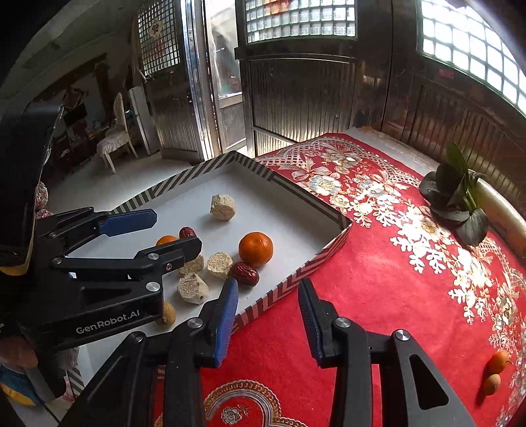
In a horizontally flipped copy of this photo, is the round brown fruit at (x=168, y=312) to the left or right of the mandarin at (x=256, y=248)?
Right
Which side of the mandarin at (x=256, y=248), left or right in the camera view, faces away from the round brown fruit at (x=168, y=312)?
Right
